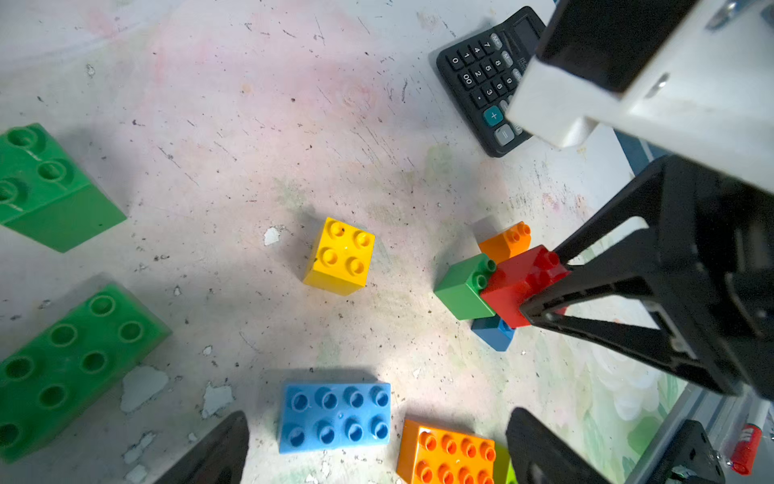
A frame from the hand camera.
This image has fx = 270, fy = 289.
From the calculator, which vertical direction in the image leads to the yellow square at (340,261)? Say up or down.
down
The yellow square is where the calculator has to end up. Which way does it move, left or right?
left
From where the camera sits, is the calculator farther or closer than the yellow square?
farther
